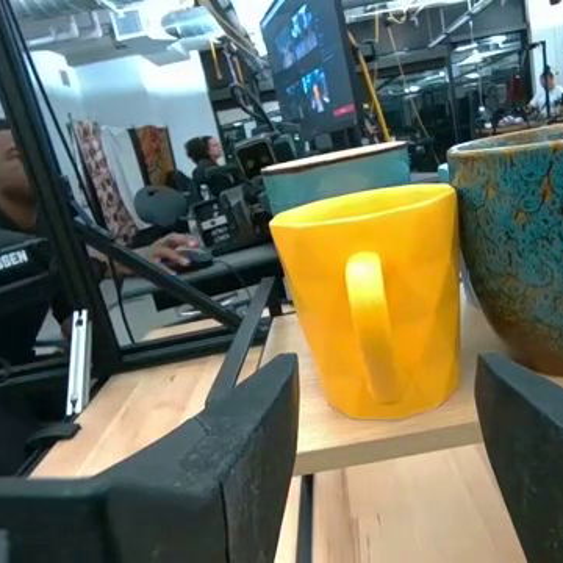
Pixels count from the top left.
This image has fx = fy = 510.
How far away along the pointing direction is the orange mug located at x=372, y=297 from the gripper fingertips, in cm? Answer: 7.5 cm
